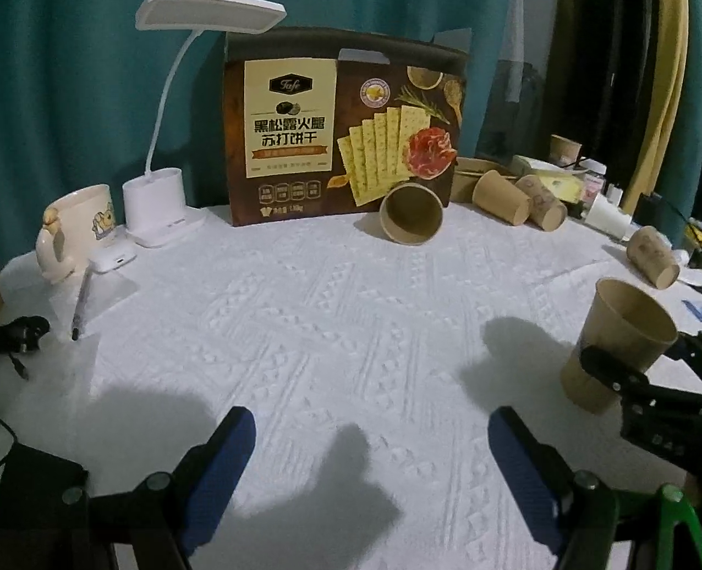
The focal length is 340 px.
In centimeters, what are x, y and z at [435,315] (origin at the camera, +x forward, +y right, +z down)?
(29.1, 7.4, 2.7)

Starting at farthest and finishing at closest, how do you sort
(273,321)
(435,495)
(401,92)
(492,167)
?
(492,167), (401,92), (273,321), (435,495)

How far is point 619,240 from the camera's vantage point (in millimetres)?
498

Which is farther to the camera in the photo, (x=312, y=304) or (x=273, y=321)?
(x=312, y=304)

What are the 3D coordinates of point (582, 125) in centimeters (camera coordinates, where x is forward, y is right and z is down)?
(94.6, 84.8, -62.9)

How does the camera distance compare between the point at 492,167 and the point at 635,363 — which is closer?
the point at 635,363

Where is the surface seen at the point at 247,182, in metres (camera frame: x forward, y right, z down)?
(0.403, -0.131, -0.131)

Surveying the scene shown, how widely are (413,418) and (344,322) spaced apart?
0.340 feet

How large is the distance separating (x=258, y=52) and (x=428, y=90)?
0.762 feet

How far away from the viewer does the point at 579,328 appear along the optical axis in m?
0.284

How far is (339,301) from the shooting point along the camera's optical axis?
0.986ft

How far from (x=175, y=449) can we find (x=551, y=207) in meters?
0.559

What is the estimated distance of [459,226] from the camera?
0.466 metres

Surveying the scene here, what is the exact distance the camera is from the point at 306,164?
1.365 ft

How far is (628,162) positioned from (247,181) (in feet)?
3.849

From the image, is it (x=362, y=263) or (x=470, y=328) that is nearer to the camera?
(x=470, y=328)

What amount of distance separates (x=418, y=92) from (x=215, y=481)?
1.565 ft

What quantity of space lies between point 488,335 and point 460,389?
0.071 meters

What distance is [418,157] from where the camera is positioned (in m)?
0.462

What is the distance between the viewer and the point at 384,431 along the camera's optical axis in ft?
0.625

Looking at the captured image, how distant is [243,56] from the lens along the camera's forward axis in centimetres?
31.4

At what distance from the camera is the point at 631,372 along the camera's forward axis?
14.9cm

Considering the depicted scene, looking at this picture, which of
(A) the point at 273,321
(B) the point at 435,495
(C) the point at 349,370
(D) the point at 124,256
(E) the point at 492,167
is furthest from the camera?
(E) the point at 492,167
